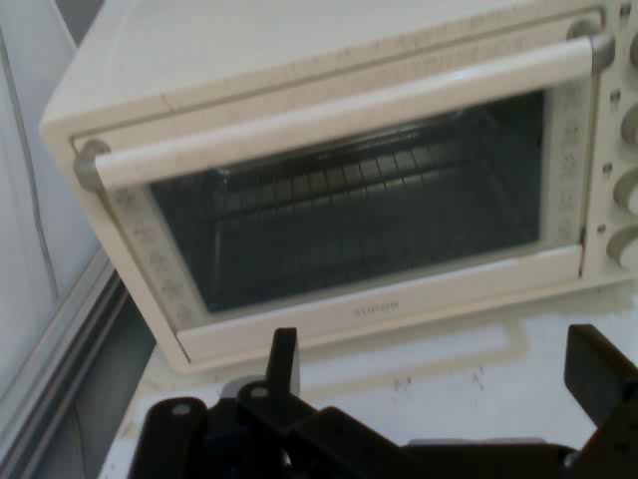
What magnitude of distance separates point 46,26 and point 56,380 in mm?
515

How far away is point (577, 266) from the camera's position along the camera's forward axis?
1.811 ft

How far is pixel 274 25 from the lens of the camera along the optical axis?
502mm

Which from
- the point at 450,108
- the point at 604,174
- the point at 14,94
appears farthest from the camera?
the point at 14,94

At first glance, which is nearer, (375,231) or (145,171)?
(145,171)

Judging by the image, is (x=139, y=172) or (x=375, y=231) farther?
(x=375, y=231)

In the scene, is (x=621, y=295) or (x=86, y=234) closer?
(x=621, y=295)

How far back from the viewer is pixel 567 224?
0.53 metres

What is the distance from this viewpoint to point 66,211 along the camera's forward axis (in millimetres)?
886

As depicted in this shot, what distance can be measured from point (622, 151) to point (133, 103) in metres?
0.38

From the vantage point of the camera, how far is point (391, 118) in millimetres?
410

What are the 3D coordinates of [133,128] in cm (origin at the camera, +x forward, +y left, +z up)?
(45.8, 14.1, 8.4)

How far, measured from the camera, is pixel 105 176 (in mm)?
419

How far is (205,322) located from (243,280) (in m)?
0.06

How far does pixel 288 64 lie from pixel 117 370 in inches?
22.69

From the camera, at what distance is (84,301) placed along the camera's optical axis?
0.82 meters

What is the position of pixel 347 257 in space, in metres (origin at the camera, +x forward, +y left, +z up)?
(0.570, -0.026, -0.018)

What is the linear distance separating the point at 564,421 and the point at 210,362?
1.056ft

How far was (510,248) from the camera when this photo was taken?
571 millimetres

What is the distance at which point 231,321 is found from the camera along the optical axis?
57.3 cm

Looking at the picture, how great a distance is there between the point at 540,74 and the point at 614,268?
0.766 feet

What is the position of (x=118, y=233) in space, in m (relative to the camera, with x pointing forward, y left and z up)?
(0.504, 0.167, 0.005)

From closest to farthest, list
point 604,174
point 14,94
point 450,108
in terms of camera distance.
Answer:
1. point 450,108
2. point 604,174
3. point 14,94
